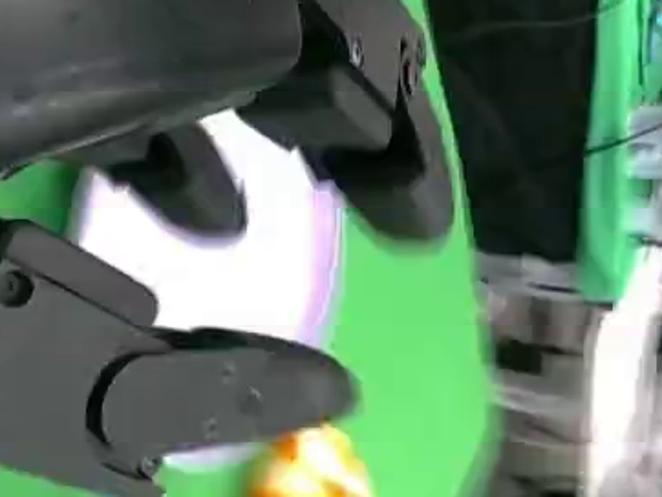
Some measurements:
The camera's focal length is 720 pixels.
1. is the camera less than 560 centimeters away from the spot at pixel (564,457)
yes
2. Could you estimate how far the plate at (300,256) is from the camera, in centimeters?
41.7 centimeters
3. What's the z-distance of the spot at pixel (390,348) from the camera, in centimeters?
57.9 centimeters
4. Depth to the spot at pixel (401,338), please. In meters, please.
0.597 meters
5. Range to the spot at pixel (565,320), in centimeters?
351.4 centimeters
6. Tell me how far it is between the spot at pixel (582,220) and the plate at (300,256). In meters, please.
0.747 meters
